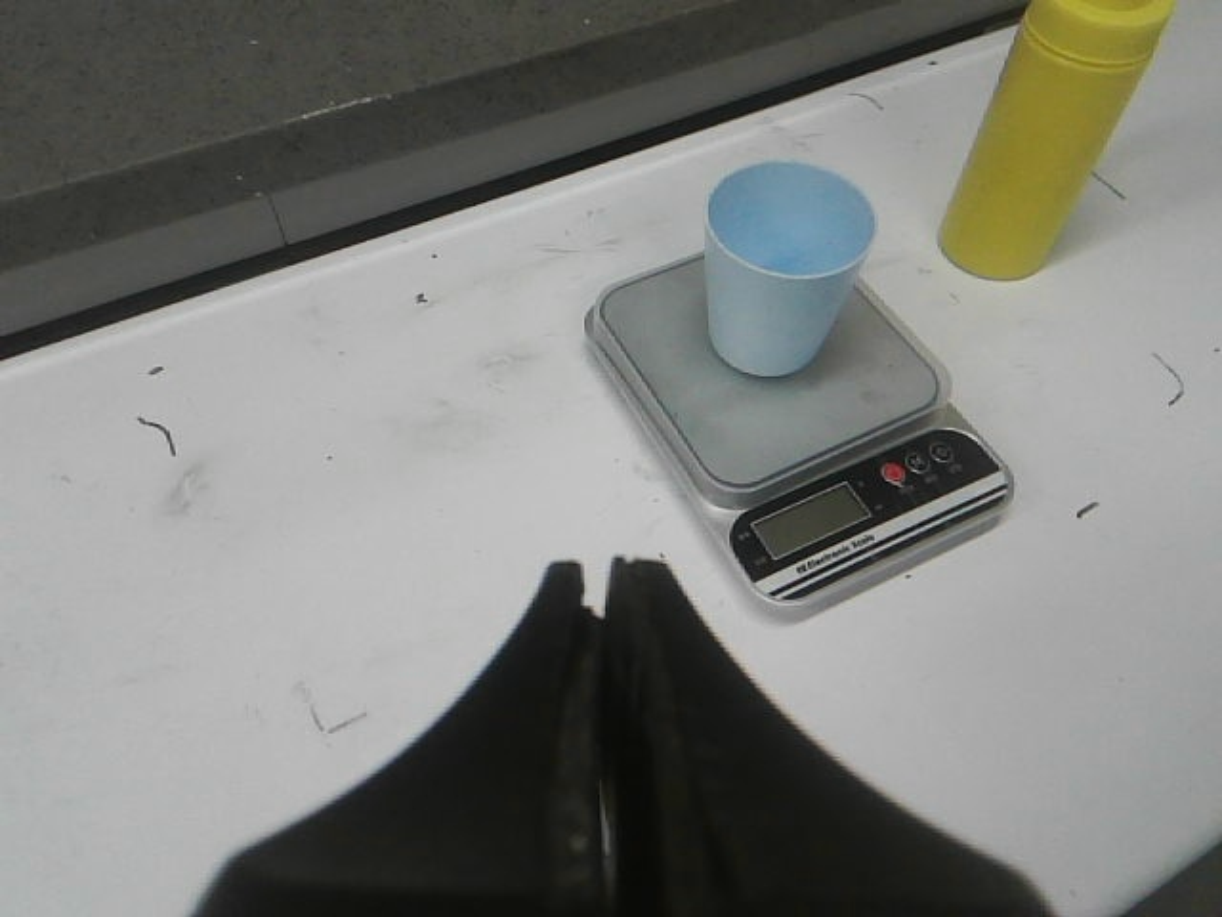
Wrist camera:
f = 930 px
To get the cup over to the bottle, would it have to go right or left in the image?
Right.
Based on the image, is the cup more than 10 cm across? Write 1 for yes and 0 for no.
0
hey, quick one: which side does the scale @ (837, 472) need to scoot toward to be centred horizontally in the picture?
Left.
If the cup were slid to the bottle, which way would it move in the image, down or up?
Up.
